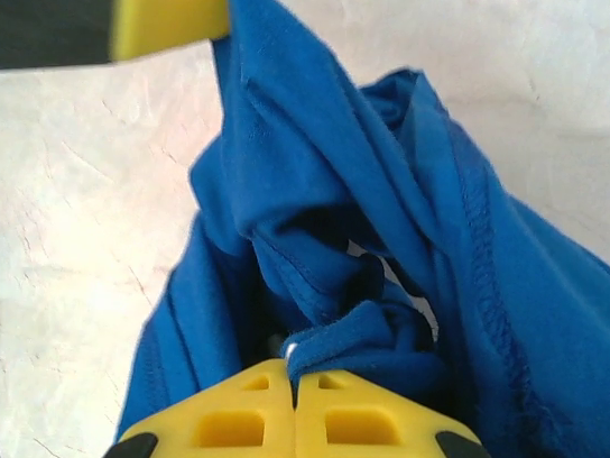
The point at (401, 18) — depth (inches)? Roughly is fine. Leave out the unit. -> 14
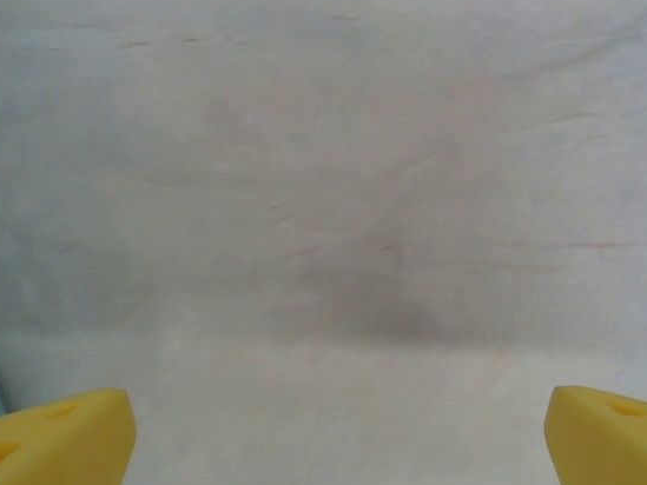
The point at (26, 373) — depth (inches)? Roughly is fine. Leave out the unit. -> 5
